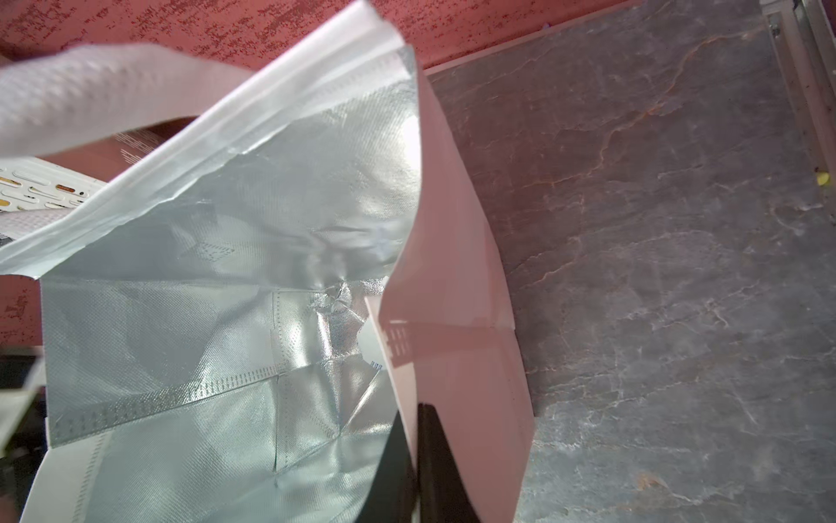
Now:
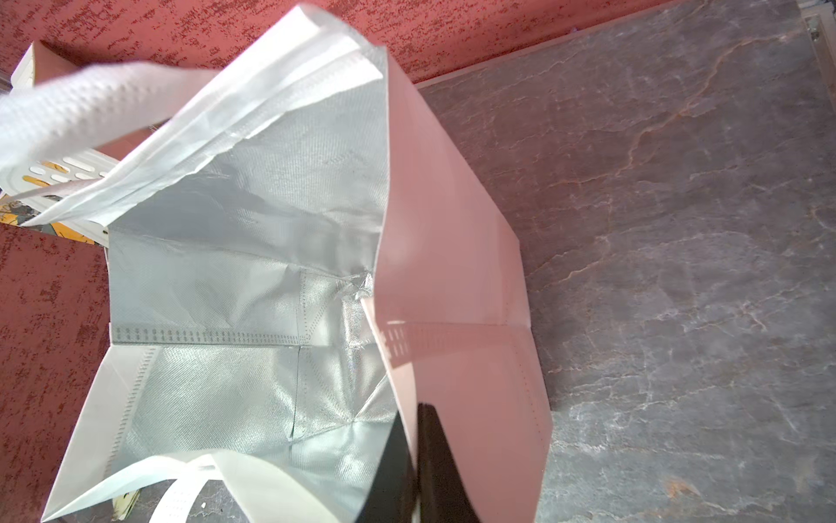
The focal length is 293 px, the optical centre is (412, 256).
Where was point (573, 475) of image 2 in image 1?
[549, 473]
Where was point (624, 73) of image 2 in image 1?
[595, 71]
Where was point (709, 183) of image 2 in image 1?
[676, 182]
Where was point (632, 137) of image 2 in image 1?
[603, 137]
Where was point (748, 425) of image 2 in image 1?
[711, 419]
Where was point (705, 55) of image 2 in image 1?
[672, 53]
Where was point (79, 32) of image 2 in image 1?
[27, 32]
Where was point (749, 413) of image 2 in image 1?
[712, 407]
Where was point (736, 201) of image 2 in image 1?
[701, 200]
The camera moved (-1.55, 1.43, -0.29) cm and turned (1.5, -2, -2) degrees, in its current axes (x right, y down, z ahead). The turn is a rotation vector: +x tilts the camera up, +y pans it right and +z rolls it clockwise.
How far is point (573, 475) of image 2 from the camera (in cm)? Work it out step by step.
Match in image 1: (549, 473)
Lens distortion: small, but non-square pixels can throw off triangulation
Depth ≈ 26.1 cm
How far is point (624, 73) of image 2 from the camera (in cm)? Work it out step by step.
Match in image 1: (595, 71)
Lens distortion: small, but non-square pixels can throw off triangulation
Depth ≈ 32.9 cm
